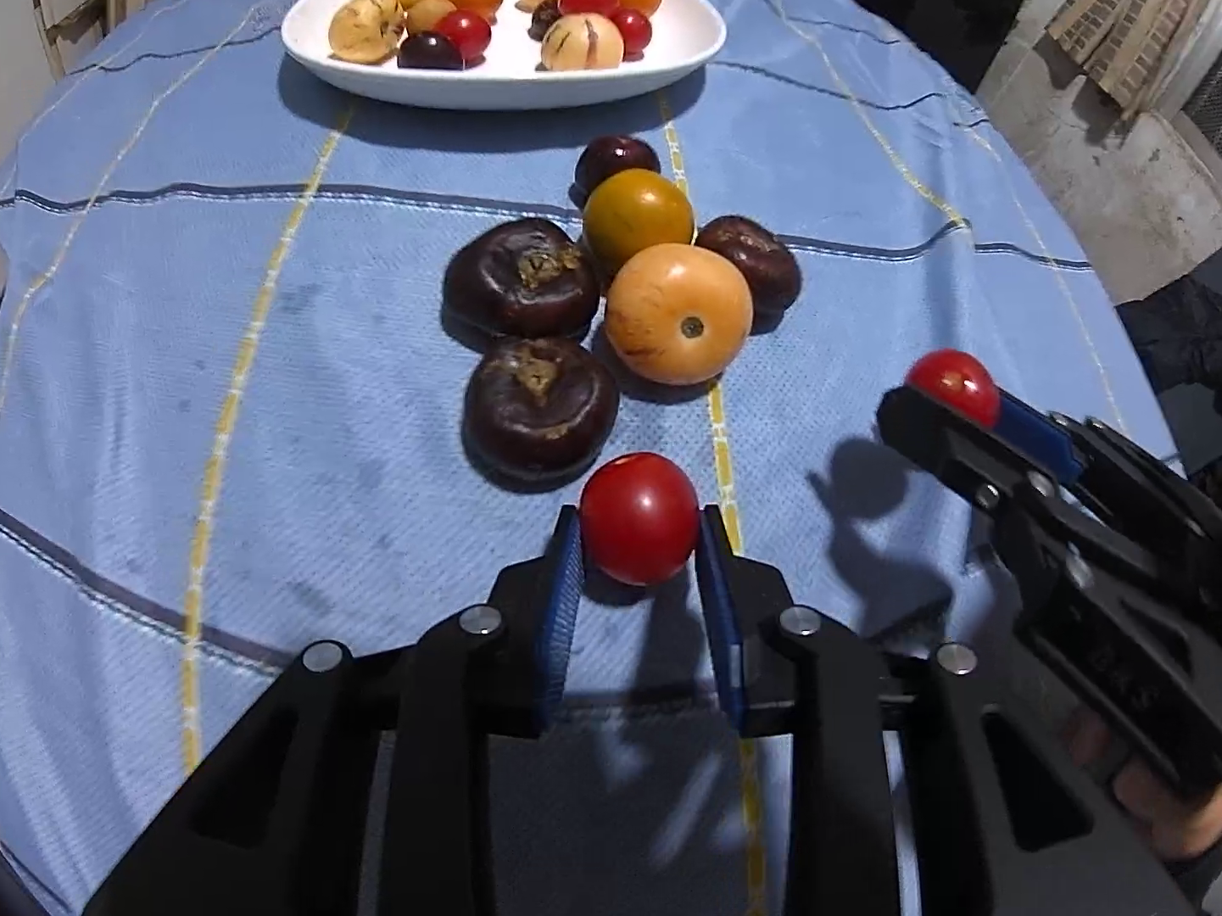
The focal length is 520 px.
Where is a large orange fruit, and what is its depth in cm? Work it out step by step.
Position in the image: (680, 308)
Opposite edges: (607, 297), (749, 332)
Span in pixels = √((749 - 607)² + (332 - 297)²) = 146 px
Real span ≈ 4.3 cm
Depth = focal length × real span / span in pixels = 520 × 4.3 / 146 = 15.3 cm
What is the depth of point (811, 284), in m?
0.206
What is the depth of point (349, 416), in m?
0.136
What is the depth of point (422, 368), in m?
0.150
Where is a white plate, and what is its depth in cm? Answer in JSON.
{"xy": [689, 28], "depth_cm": 26.6}
